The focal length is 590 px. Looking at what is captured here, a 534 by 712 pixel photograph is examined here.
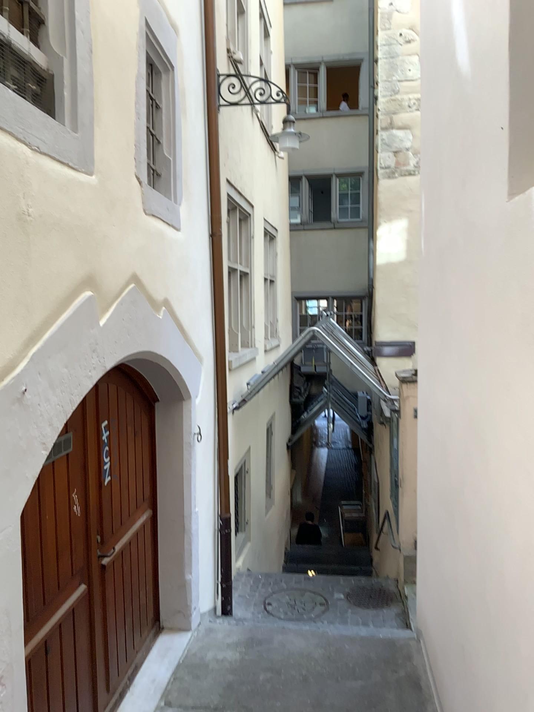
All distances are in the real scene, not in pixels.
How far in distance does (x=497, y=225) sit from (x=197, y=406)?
9.36 feet

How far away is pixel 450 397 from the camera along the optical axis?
323 centimetres

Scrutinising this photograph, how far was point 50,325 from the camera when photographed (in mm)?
2217

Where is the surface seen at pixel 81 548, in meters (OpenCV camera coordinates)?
(-0.98, 1.01, 3.11)

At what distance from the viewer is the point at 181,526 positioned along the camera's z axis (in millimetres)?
4441

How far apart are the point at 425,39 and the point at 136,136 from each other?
89.7 inches

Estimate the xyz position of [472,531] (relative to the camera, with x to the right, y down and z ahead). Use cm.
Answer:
(91, 79, 265)

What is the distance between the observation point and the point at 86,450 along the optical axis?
3.16m

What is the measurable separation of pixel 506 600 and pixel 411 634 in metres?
2.72

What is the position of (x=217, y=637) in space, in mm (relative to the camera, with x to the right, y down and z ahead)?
(-385, 2128, 4465)

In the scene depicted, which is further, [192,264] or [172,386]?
[192,264]

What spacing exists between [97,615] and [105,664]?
374 mm

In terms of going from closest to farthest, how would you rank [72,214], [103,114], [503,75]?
[503,75] < [72,214] < [103,114]

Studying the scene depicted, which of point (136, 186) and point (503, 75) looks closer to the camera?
point (503, 75)

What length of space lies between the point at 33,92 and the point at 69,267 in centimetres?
66

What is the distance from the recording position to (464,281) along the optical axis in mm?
2891

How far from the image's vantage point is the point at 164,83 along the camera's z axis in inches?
148

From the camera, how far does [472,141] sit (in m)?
2.71

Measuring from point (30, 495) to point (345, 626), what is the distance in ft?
10.2

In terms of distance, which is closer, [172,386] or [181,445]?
[172,386]

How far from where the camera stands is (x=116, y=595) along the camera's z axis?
144 inches

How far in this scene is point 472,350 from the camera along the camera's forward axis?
271cm

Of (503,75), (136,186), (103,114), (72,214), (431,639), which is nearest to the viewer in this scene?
(503,75)
